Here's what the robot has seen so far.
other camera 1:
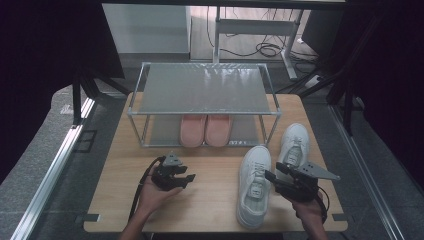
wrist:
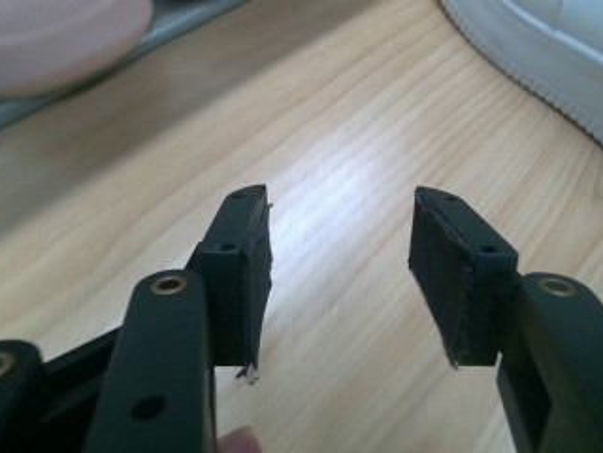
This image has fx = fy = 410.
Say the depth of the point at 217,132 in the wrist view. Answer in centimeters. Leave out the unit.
18.2
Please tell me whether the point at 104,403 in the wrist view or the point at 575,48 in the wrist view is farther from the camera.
point at 575,48 in the wrist view
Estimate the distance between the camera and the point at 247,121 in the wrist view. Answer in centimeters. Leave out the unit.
18.7
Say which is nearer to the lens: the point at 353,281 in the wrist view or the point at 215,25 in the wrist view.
point at 353,281 in the wrist view
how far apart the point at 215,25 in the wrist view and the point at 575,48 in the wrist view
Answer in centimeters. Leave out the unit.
17.7
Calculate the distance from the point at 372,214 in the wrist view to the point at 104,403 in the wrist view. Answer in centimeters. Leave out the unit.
13.4
